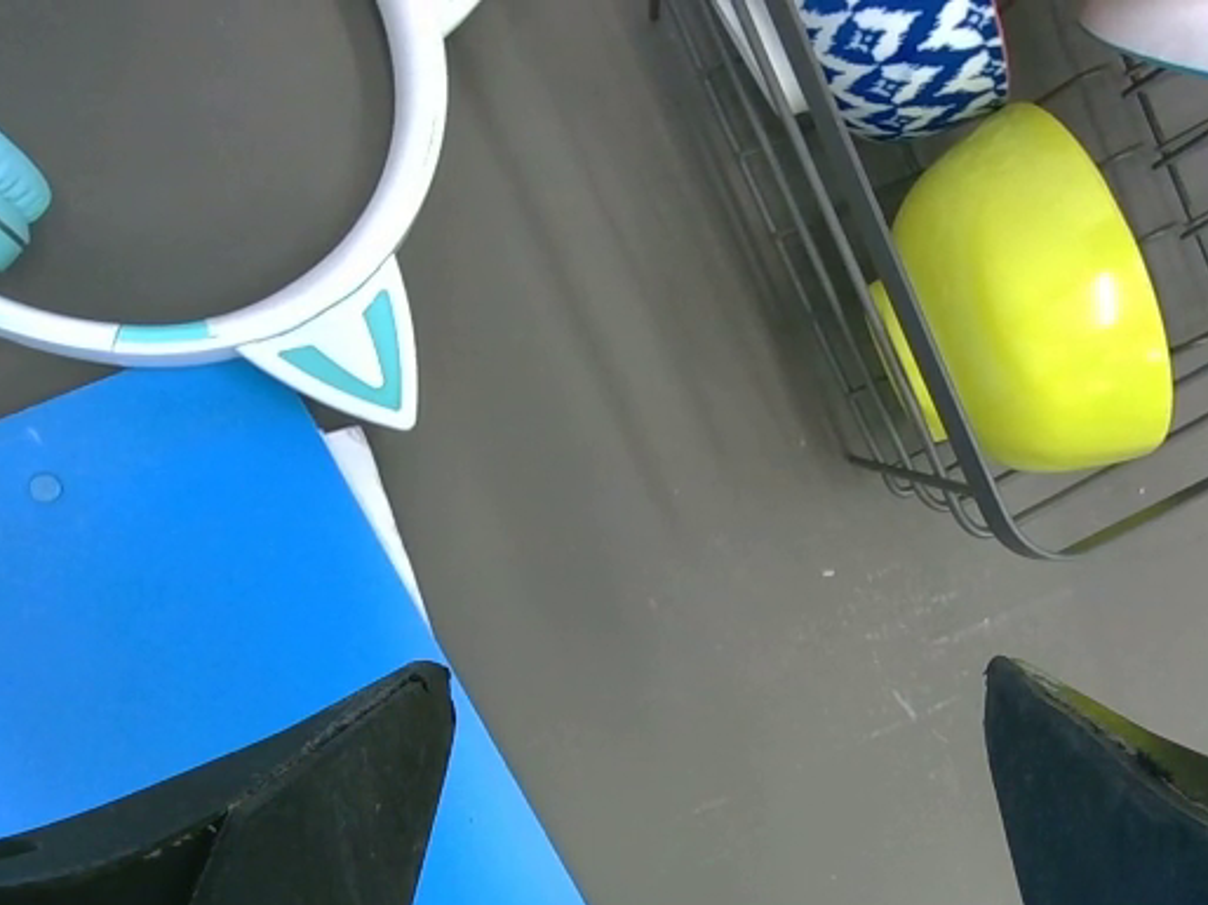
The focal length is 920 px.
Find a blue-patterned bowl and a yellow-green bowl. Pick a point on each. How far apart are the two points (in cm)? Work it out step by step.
Blue-patterned bowl: at (913, 69), depth ≈ 24.3 cm
Yellow-green bowl: at (1016, 245), depth ≈ 22.9 cm
Difference across the image ≈ 5.7 cm
Depth difference = 24.3 - 22.9 = 1.4 cm
Total distance = √(difference across the image² + depth difference²) = √(5.7² + 1.4²) = 5.9 cm
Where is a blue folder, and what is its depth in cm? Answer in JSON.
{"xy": [170, 581], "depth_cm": 27.5}
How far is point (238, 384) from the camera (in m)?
0.28
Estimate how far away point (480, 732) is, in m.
0.31
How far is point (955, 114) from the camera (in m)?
0.26
